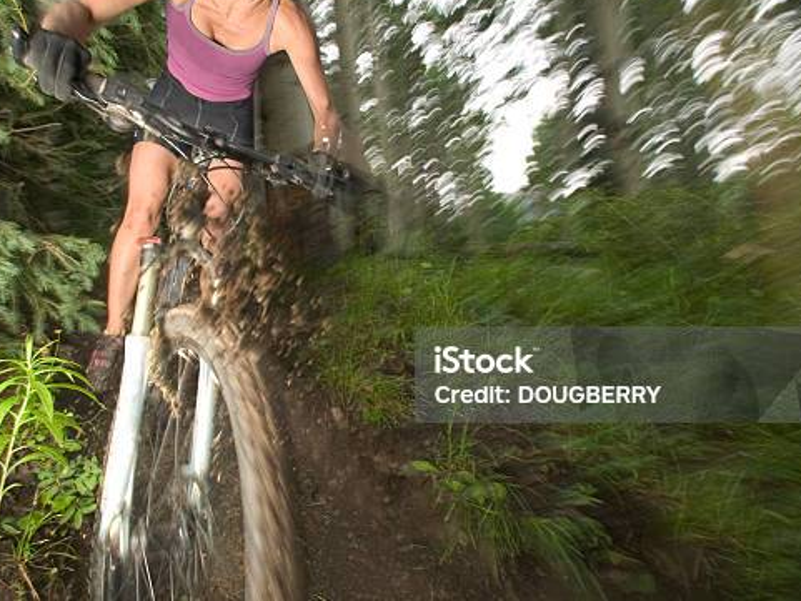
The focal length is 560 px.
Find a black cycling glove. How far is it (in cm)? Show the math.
Location: (57, 62)
Edge pixels: (44, 30), (70, 95)
Apparent span = sqrt((70 - 44)**2 + (95 - 30)**2) = 70 px
Real span ~ 10.3 cm
Distance from the camera = focal length * real span / apparent span = 560 * 10.3 / 70 = 82.4 cm
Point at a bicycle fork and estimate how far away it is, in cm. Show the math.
Location: (135, 412)
Edge pixels: (125, 551), (159, 238)
Apparent span = sqrt((159 - 125)**2 + (551 - 238)**2) = 315 px
Real span ~ 56.6 cm
Distance from the camera = focal length * real span / apparent span = 560 * 56.6 / 315 = 100.6 cm
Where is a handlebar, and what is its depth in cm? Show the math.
Location: (185, 135)
Edge pixels: (12, 55), (348, 185)
Apparent span = sqrt((348 - 12)**2 + (185 - 55)**2) = 360 px
Real span ~ 56.1 cm
Distance from the camera = focal length * real span / apparent span = 560 * 56.1 / 360 = 87.3 cm
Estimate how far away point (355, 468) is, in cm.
146.6
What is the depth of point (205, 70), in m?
1.12
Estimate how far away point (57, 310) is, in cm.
142.2
